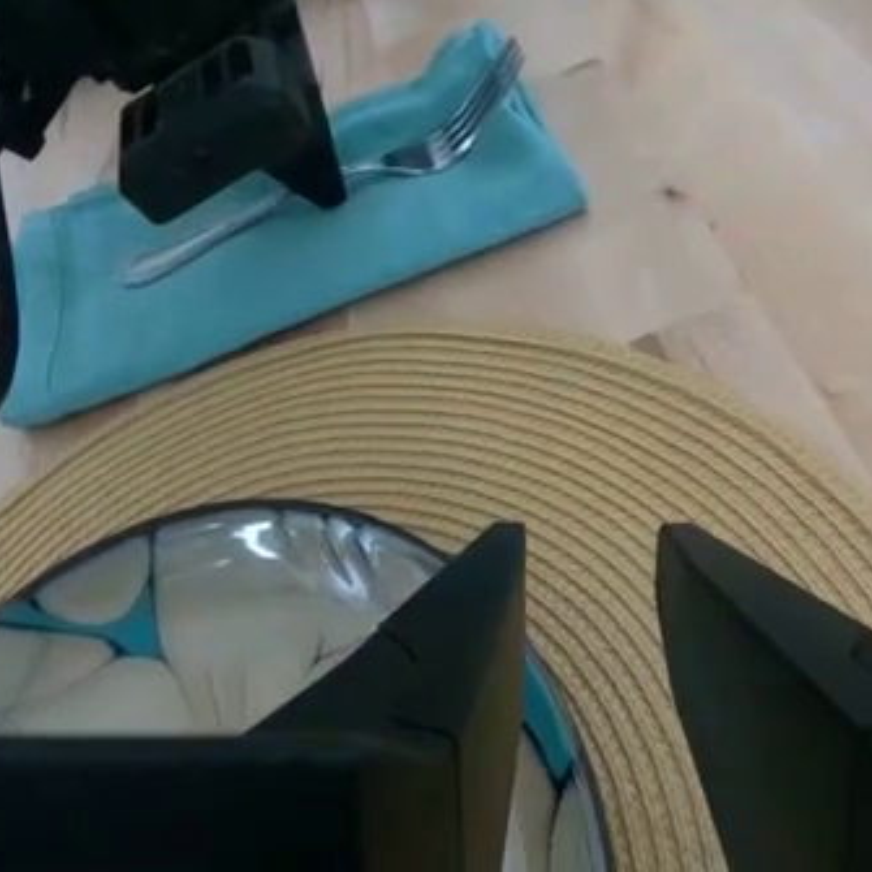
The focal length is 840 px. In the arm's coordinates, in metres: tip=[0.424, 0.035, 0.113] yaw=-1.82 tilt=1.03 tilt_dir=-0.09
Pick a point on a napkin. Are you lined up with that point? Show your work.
Napkin: at (115, 337)
Where the gripper would land if it went straight down: (687, 775)
Gap right in the image ~ -0.199 m
Gap up in the image ~ 0.170 m
Image right, in the arm's axes = (cos(yaw), sin(yaw)) = (cos(-1.82), sin(-1.82)) = (-0.247, -0.969)
Image up, in the arm's axes = (-sin(yaw), cos(yaw)) = (0.969, -0.247)
Move = gap right * image right + gap up * image up = -0.199 * (-0.247, -0.969) + 0.170 * (0.969, -0.247) = (0.214, 0.151) m
Target = tip + move = (0.424, 0.035) + (0.214, 0.151) = (0.638, 0.186) m
Length of the move = sqrt(0.214**2 + 0.151**2) = 0.262 m
Lined up (within 0.02 m)? 0.262 >= 0.02, so no
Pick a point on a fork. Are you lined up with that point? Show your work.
Fork: at (438, 152)
Where the gripper would land if it went straight down: (687, 775)
Gap right in the image ~ -0.070 m
Gap up in the image ~ 0.244 m
Image right, in the arm's axes = (cos(yaw), sin(yaw)) = (cos(-1.82), sin(-1.82)) = (-0.247, -0.969)
Image up, in the arm's axes = (-sin(yaw), cos(yaw)) = (0.969, -0.247)
Move = gap right * image right + gap up * image up = -0.070 * (-0.247, -0.969) + 0.244 * (0.969, -0.247) = (0.254, 0.008) m
Target = tip + move = (0.424, 0.035) + (0.254, 0.008) = (0.678, 0.043) m
Length of the move = sqrt(0.254**2 + 0.008**2) = 0.254 m
Lined up (within 0.02 m)? 0.254 >= 0.02, so no
